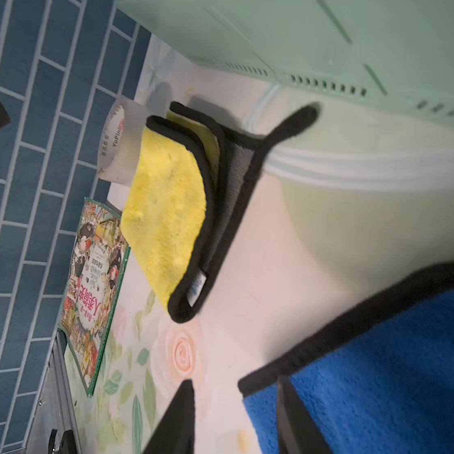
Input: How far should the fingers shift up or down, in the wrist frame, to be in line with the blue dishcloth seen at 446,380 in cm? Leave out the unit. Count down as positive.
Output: -1.0
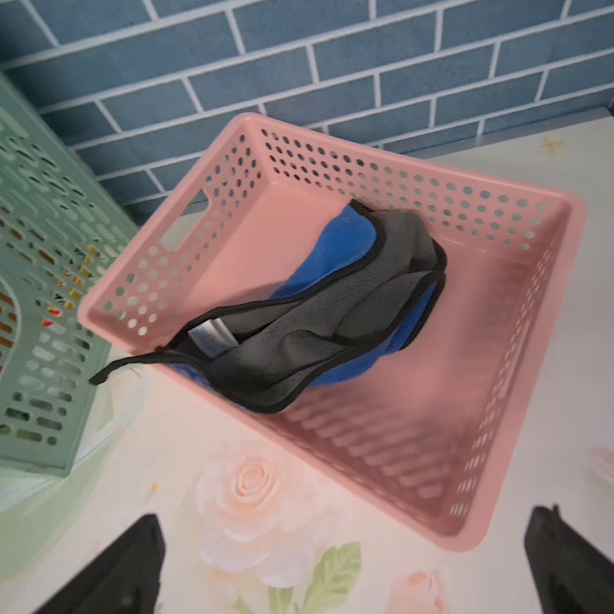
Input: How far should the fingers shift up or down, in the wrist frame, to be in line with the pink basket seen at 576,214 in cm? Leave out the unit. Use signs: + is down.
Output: -2.7
